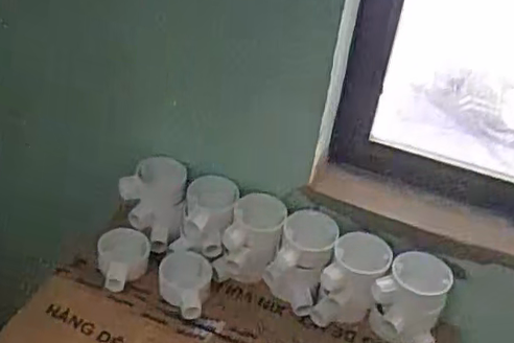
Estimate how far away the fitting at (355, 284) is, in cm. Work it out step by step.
Edge pixels: (366, 232), (323, 327)
Physical size ≈ 12.5 cm
Size in pixels = √((366 - 323)² + (327 - 232)²) = 104 px
Focal length ≈ 630 px
Depth = focal length · physical size / size in pixels = 630 · 12.5 / 104 = 75.7 cm
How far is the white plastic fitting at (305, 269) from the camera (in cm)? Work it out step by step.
Edge pixels: (318, 211), (283, 301)
Physical size ≈ 12.1 cm
Size in pixels = √((318 - 283)² + (301 - 211)²) = 97 px
Depth = focal length · physical size / size in pixels = 630 · 12.1 / 97 = 78.6 cm
